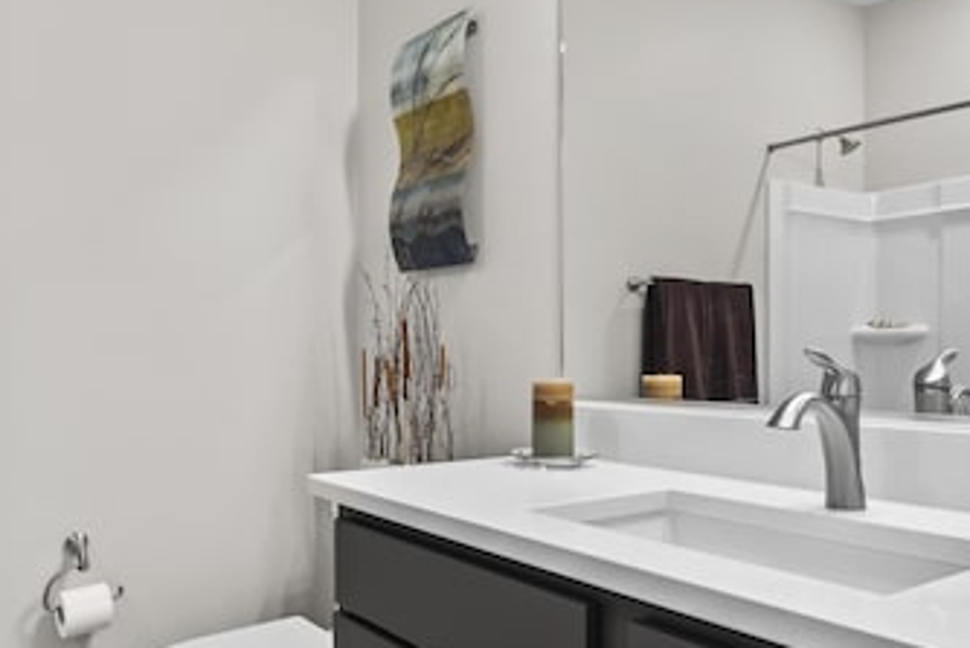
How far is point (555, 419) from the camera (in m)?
1.575
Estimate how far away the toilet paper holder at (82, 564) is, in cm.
197.6
